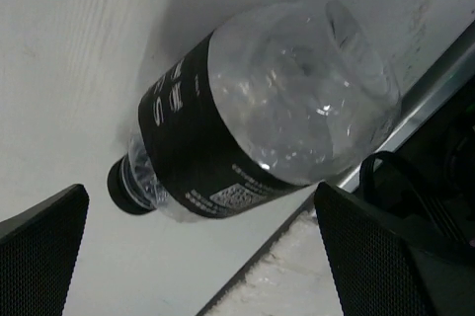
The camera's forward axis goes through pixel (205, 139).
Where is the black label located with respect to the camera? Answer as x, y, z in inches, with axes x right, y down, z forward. (-0.1, 0.3, 4.9)
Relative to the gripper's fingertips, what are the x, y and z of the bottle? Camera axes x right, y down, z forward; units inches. (0.9, -1.1, -1.6)
